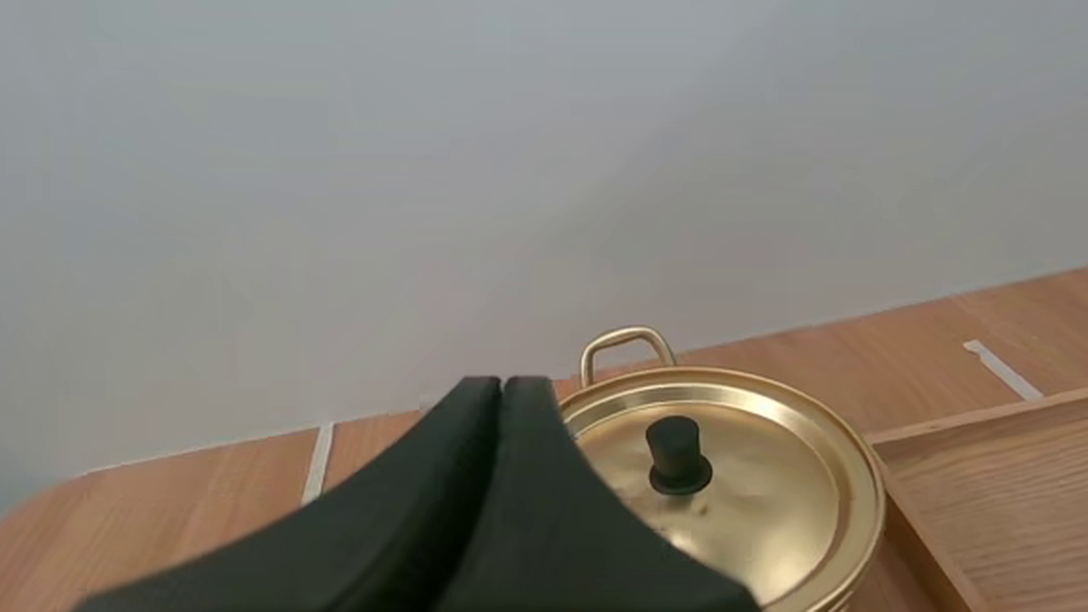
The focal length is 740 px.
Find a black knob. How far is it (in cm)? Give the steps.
Pixel: (680, 473)
Opposite edges: (675, 415), (682, 493)
Size in the image = sqrt((682 - 675)^2 + (493 - 415)^2) = 78 px
Real size: about 3.2 cm
Depth = focal length * real size / size in the image = 740 * 3.2 / 78 = 30.4 cm
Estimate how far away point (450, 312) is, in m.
0.504
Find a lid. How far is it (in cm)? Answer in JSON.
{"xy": [728, 459], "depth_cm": 32.7}
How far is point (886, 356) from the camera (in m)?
0.502
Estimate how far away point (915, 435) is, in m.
0.396
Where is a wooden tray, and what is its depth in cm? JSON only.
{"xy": [1030, 507], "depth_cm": 36.0}
